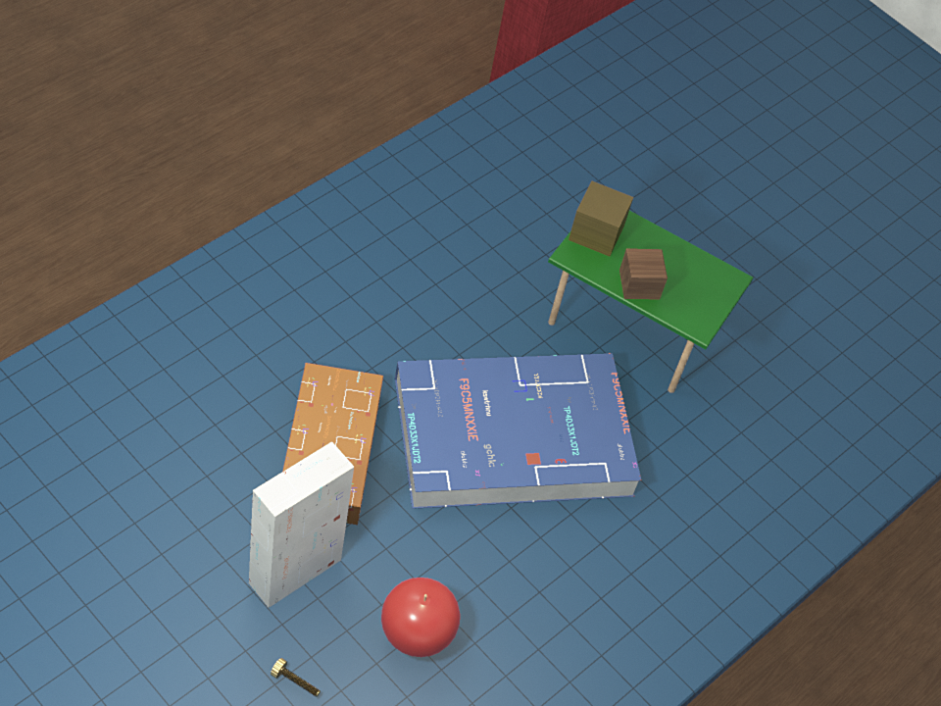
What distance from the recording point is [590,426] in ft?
5.77

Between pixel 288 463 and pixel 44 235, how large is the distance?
1.18m

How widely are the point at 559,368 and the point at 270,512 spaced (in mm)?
444

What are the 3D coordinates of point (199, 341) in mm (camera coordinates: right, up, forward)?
(-300, 12, 1797)

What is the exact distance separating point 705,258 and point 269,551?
0.61 metres

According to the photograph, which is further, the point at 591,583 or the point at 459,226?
the point at 459,226

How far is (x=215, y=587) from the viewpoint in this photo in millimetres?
1625

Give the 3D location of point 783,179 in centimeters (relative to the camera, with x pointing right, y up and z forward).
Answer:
(39.8, 22.0, 206.1)

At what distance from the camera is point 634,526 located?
173.2cm

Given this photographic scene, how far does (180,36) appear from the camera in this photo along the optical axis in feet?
9.83

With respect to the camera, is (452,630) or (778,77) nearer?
(452,630)

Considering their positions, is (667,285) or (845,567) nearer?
(667,285)

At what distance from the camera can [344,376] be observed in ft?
5.74

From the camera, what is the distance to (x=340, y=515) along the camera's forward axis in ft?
5.17

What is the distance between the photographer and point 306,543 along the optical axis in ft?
5.14

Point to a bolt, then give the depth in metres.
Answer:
(292, 677), 1.567 metres

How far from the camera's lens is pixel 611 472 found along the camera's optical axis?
1.73 metres

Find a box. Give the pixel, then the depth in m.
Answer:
(299, 524), 1.523 m

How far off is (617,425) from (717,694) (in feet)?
2.48
